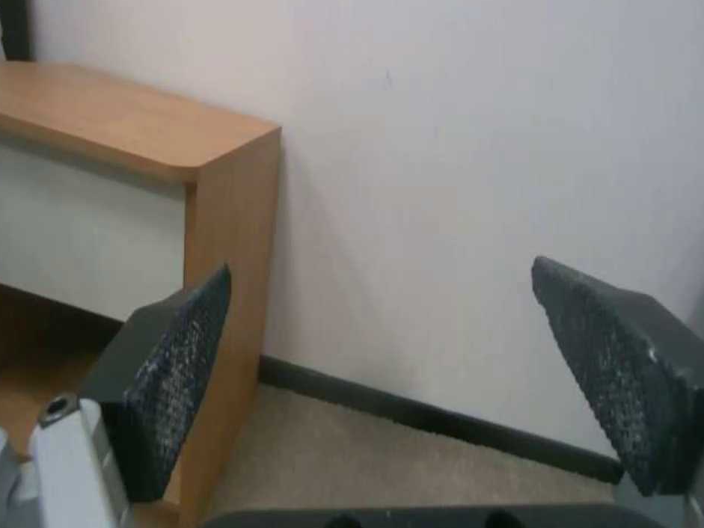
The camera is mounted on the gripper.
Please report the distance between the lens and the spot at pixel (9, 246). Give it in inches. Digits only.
16.8
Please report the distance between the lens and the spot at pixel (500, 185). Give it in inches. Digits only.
26.8
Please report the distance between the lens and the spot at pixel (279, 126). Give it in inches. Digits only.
26.3
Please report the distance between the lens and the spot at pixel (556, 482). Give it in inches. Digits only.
32.4
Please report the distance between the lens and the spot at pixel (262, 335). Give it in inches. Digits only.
32.0
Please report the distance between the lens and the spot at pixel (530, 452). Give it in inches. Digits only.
33.3
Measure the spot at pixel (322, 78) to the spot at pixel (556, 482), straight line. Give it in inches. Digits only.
32.7
